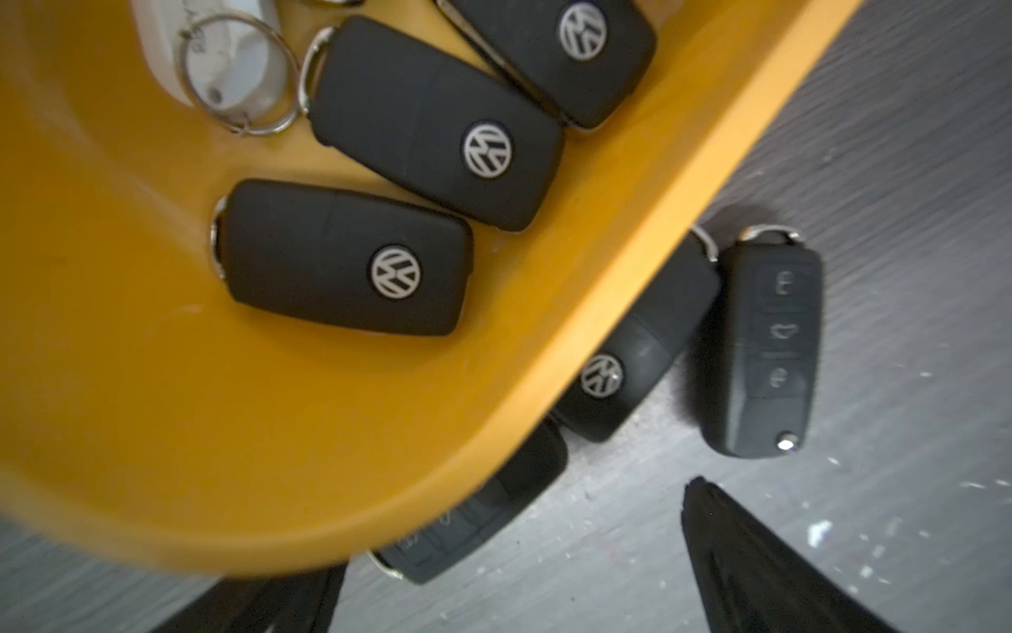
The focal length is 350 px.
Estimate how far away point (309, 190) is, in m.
0.088
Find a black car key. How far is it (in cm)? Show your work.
Location: (328, 256)
Endpoints: (326, 323), (352, 192)
Apparent size = √((352 − 326)² + (323 − 192)²) = 134 px
Real size ≈ 3.2 cm
Depth = focal length × real size ÷ apparent size = 350 × 3.2 ÷ 134 = 8.4 cm
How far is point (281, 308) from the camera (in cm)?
9.0
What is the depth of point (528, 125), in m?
0.090
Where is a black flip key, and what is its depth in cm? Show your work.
Location: (434, 548)
Endpoints: (394, 573), (564, 444)
Apparent size = √((564 − 394)² + (573 − 444)²) = 213 px
Real size ≈ 6.3 cm
Depth = focal length × real size ÷ apparent size = 350 × 6.3 ÷ 213 = 10.4 cm
